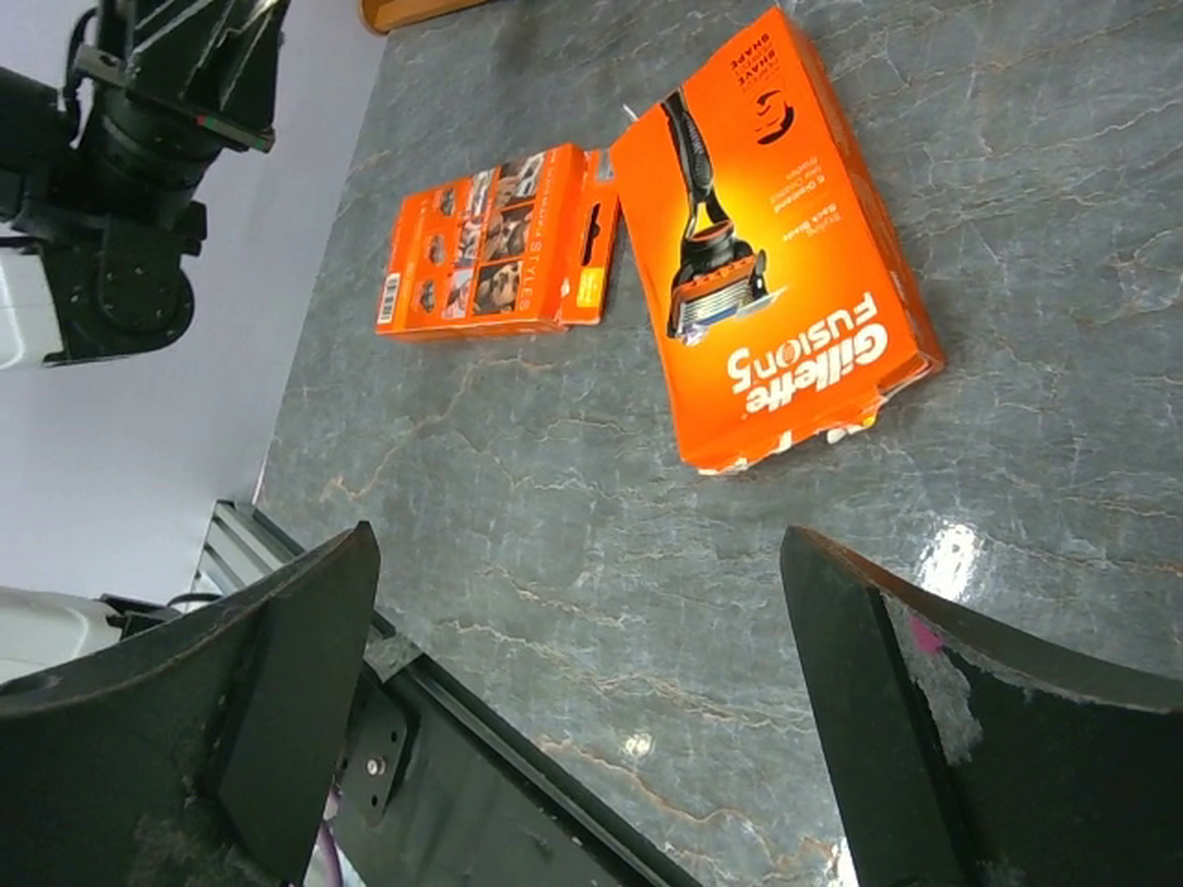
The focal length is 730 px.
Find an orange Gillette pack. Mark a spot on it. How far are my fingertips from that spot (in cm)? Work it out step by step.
Where the fingertips would meet: at (578, 546), depth ≈ 14.9 cm
Orange Gillette pack: at (790, 322), depth ≈ 27.2 cm
Forward = object depth - fingertip depth = 27.2 - 14.9 = 12.3 cm
Right of the fingertips ≈ 7.8 cm
Down from the fingertips ≈ -6.7 cm
Distance = √(forward² + right² + down²) = √(12.3² + 7.8² + (-6.7)²) = 16.0 cm
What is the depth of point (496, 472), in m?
0.414
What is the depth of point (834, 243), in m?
0.263
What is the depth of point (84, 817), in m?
0.063
